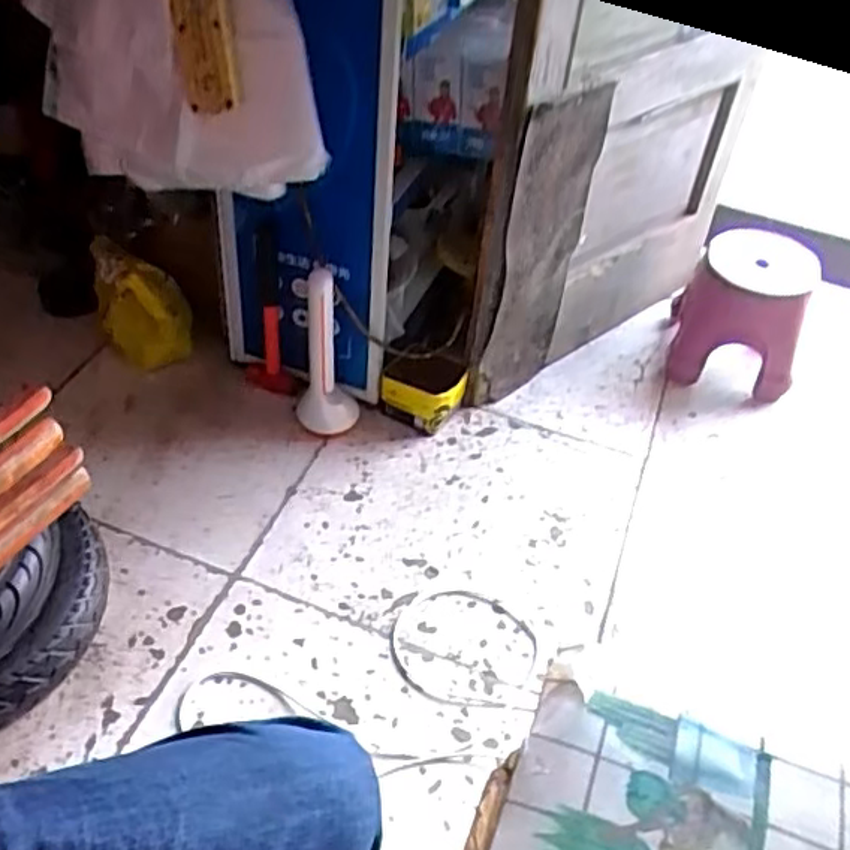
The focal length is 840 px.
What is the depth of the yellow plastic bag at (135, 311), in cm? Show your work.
Edge pixels: (103, 236), (148, 370)
True size ~ 26.7 cm
Size in pixels = sqrt((148 - 103)**2 + (370 - 236)**2) = 141 px
Depth = focal length * true size / size in pixels = 840 * 26.7 / 141 = 159.1 cm
